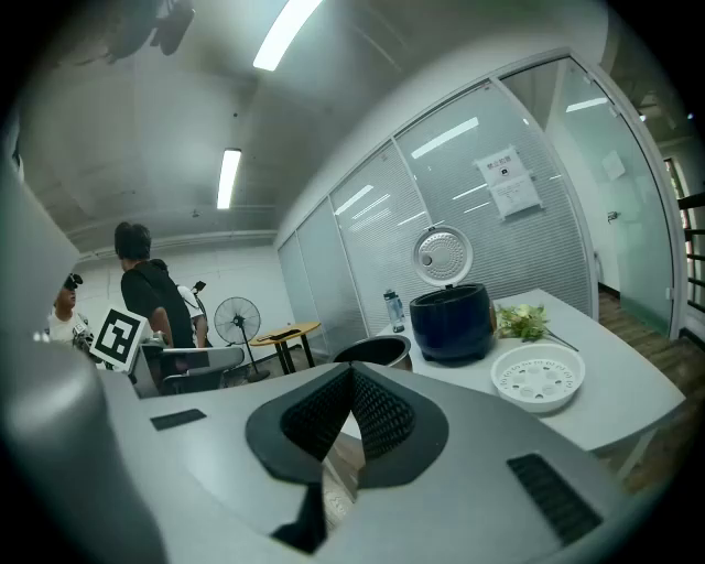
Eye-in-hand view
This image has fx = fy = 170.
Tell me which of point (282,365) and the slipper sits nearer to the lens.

not found

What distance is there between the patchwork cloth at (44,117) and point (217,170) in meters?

can't see any patchwork cloth

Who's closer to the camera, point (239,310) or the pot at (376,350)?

the pot at (376,350)

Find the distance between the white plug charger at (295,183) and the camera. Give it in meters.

white plug charger not found

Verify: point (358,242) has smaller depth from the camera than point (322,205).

yes

